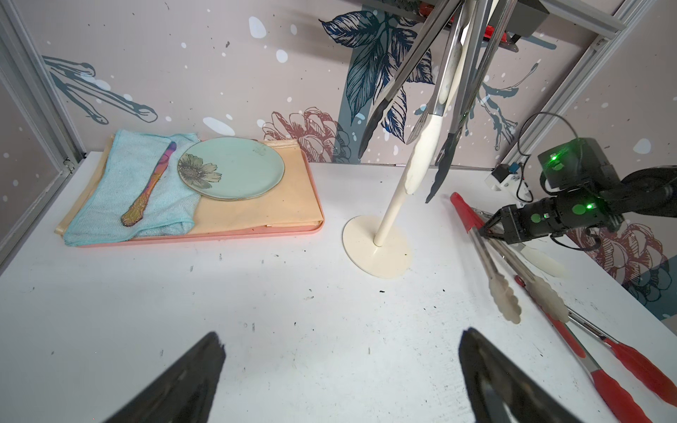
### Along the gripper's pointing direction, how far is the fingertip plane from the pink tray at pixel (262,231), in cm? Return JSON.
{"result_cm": 28.8}

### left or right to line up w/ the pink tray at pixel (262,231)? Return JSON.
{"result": "left"}

